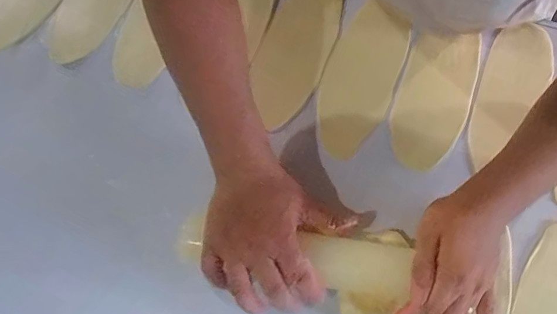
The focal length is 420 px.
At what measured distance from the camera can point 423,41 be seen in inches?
20.58

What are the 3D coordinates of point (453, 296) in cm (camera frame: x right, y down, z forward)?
(15.4, 12.1, 36.1)

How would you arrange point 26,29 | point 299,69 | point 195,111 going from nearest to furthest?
point 195,111, point 299,69, point 26,29

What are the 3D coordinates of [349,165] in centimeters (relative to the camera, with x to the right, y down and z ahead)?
(8.3, 0.9, 48.0)

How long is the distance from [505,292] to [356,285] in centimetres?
15.5

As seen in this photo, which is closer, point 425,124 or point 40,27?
point 425,124

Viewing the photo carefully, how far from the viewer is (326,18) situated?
0.555 m

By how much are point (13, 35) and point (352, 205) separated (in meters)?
0.496

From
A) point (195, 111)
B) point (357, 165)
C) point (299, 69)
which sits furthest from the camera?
point (299, 69)

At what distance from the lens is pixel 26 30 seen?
60.2 centimetres

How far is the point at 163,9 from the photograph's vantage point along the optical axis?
0.406 meters

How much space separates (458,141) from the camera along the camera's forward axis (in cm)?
47.7

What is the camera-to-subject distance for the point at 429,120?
493mm

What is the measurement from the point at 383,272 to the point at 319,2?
0.360 meters

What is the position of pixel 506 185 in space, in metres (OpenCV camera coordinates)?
(0.208, 0.026, 0.362)

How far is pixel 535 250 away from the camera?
42.5 centimetres

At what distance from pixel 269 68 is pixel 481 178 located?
28.5cm

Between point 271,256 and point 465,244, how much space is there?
17.4 centimetres

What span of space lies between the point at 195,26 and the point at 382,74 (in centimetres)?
23.3

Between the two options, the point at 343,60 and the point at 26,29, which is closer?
the point at 343,60

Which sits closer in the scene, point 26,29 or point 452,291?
point 452,291

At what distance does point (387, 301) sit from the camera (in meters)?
0.424

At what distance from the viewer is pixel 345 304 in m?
0.426
